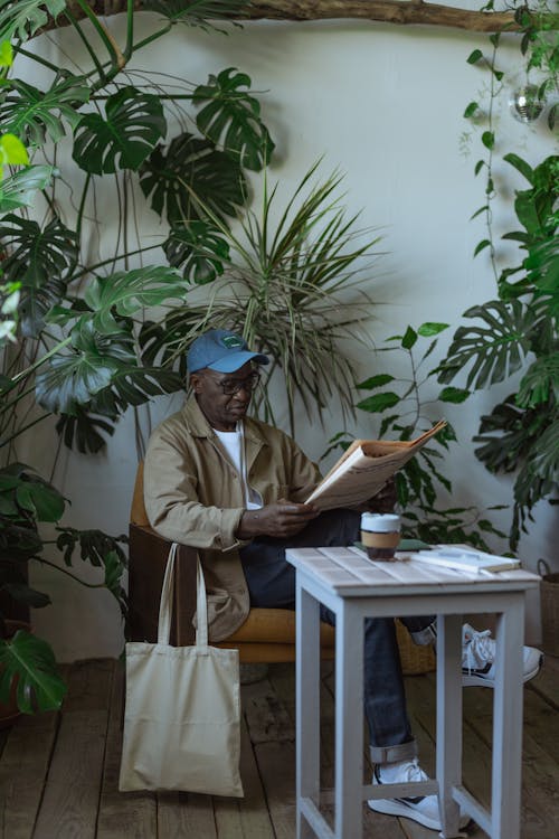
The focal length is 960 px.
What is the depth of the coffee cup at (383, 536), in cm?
195.9
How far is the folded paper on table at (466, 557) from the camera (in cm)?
195.3
